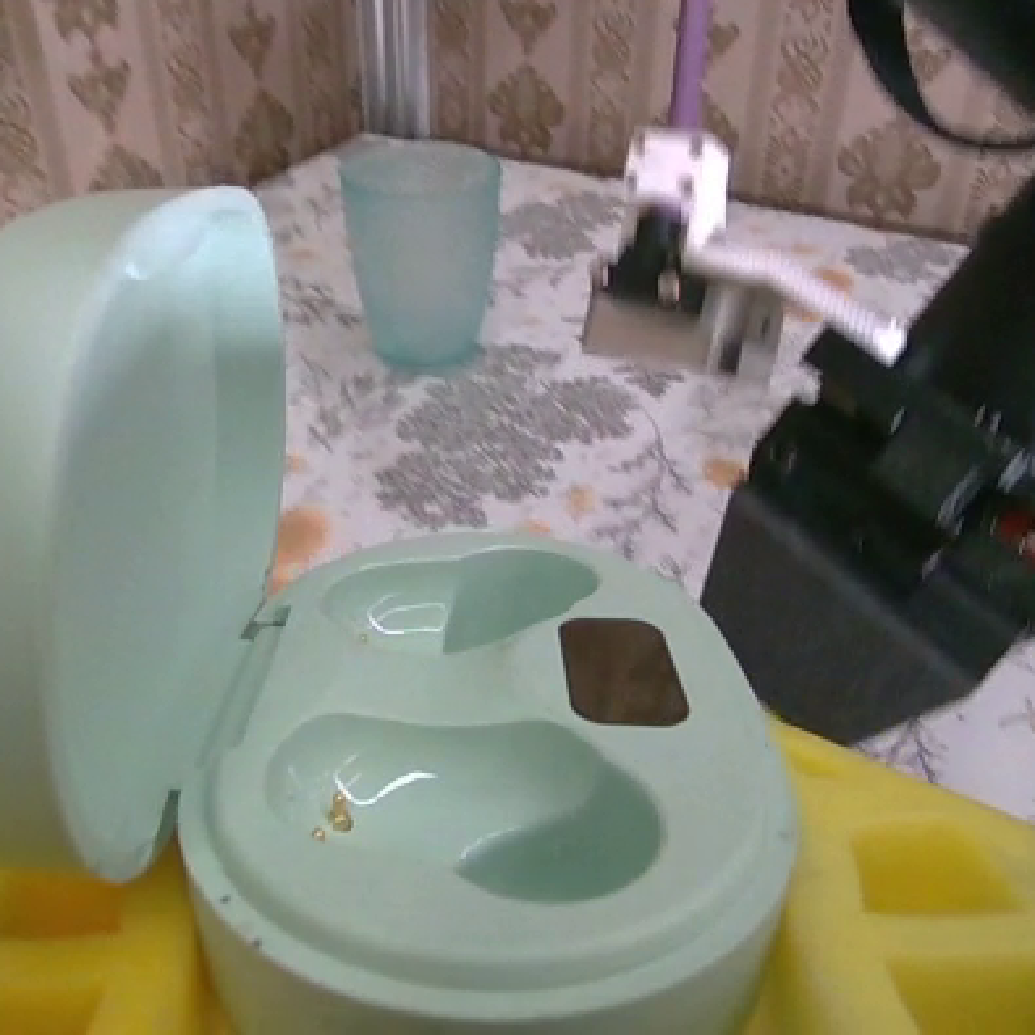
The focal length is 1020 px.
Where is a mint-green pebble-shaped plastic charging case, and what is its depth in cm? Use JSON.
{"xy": [470, 787], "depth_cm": 6.8}
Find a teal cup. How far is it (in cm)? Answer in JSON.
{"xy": [423, 203], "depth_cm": 45.4}
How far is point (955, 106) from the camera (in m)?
0.663
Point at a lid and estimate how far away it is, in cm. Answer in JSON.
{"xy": [37, 535], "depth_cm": 4.4}
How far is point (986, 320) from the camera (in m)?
0.200
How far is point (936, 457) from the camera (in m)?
0.178
